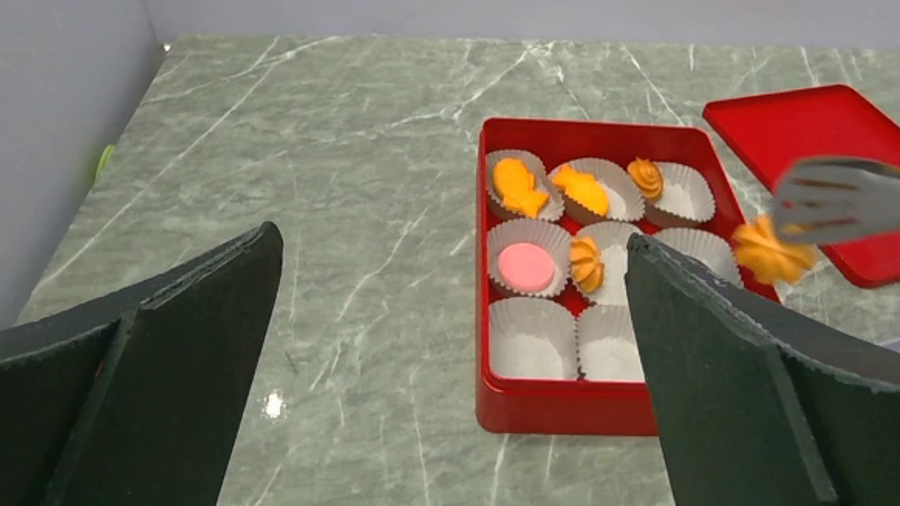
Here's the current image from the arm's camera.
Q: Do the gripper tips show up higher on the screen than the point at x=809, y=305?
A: yes
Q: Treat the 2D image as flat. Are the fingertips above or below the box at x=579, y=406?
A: above
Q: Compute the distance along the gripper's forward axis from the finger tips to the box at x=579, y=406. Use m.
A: 0.041 metres
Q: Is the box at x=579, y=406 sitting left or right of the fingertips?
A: right
